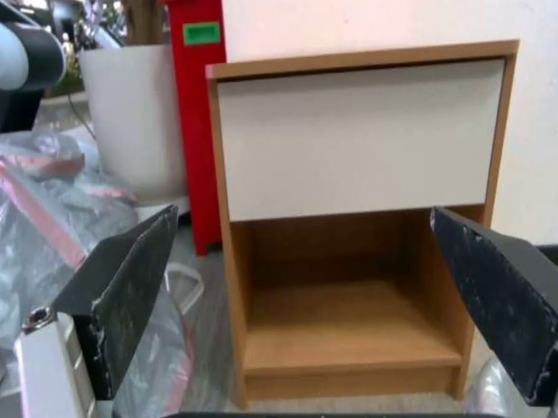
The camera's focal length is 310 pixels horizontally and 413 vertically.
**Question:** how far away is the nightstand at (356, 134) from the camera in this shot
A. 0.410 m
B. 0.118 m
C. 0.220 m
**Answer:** A.

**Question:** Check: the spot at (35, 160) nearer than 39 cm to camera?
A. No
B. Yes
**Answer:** A.

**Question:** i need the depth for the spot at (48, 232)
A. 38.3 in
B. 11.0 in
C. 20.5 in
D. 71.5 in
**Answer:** C.

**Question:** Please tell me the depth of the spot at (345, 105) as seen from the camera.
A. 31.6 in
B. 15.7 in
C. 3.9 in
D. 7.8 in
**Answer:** B.

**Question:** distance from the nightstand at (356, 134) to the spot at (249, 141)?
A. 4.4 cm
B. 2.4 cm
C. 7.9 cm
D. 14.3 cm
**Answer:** D.

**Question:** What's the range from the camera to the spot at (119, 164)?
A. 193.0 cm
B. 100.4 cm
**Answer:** B.

